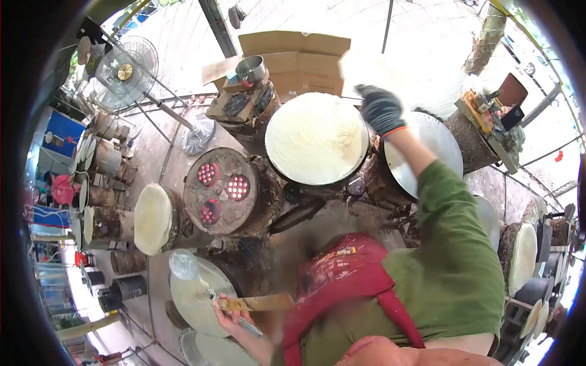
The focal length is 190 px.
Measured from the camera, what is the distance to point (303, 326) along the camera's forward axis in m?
0.253

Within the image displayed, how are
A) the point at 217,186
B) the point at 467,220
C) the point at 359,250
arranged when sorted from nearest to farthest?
the point at 467,220 → the point at 359,250 → the point at 217,186

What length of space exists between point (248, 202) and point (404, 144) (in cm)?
55.8

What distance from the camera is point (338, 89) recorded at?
145.0cm

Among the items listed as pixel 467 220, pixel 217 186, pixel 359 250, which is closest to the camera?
pixel 467 220

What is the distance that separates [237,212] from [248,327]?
44.2 centimetres

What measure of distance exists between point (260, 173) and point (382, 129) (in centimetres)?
56.3

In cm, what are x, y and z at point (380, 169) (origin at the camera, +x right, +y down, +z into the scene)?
(33.7, -11.3, 79.7)

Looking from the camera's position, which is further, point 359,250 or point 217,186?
point 217,186

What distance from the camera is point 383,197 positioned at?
0.905 metres

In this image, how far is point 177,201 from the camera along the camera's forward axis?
79.8cm

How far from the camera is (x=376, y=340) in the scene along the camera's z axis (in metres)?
0.097

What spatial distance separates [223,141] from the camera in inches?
61.92

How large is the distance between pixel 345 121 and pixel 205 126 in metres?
1.473

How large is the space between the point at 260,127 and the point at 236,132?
0.124 m

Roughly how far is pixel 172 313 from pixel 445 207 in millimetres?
1798

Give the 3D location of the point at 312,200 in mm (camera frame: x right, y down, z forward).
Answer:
(37, 32, 1155)

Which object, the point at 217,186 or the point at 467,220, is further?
the point at 217,186

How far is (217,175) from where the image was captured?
2.346 ft

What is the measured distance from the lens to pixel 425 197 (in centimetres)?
33.0

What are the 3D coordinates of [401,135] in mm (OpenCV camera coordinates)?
(187, -117, 322)

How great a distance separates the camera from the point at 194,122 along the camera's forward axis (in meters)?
1.560
